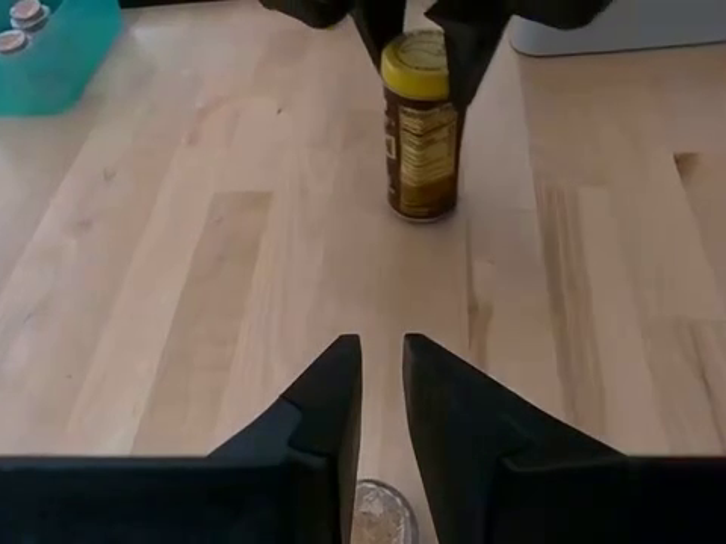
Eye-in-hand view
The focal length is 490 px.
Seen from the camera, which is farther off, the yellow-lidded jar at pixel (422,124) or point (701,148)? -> Point (701,148) is the more distant one.
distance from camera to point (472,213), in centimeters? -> Around 33.9cm.
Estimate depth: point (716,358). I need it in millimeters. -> Estimated at 271mm.
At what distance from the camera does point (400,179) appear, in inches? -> I'd say 12.2in.
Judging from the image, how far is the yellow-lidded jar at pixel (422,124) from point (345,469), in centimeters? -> roughly 22.7cm
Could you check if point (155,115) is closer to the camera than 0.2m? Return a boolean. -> false
